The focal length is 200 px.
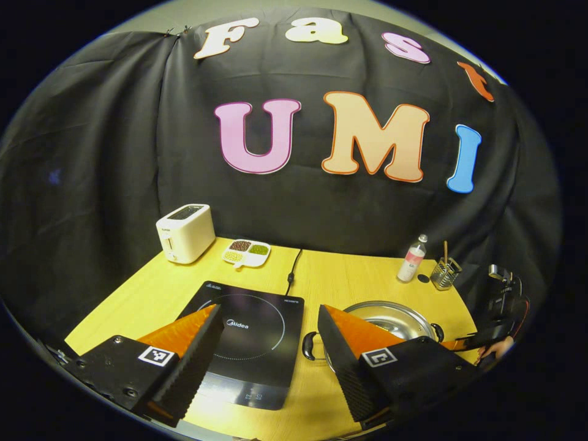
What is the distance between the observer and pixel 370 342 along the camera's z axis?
0.085 meters

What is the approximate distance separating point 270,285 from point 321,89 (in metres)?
0.655

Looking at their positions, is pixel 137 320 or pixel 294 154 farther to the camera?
pixel 294 154

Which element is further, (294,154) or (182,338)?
(294,154)

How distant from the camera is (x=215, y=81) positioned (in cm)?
45.6

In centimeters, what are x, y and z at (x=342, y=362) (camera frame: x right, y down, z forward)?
(2.9, 8.4, 7.5)

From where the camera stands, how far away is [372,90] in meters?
0.418

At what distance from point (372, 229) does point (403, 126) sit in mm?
399

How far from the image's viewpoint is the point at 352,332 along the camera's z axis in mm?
98

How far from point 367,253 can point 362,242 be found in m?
0.057

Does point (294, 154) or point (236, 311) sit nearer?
point (236, 311)

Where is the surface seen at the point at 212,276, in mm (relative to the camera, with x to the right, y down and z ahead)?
(-236, 186, 514)

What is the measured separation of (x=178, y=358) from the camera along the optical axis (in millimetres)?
57

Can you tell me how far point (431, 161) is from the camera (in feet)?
1.633

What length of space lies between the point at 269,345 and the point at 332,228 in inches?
17.76

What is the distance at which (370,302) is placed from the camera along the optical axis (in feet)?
1.250

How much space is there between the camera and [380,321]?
1.203ft
